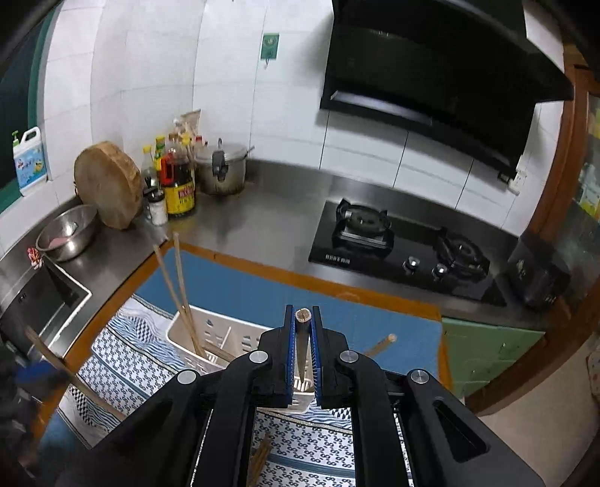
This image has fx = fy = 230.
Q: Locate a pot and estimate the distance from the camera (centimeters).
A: (221, 169), 71 cm
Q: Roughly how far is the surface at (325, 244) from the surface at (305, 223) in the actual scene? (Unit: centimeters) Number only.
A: 13
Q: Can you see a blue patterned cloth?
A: Yep
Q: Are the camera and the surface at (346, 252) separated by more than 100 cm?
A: Nope
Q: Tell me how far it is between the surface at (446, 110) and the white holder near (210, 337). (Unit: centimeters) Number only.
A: 98
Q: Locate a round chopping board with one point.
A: (107, 184)
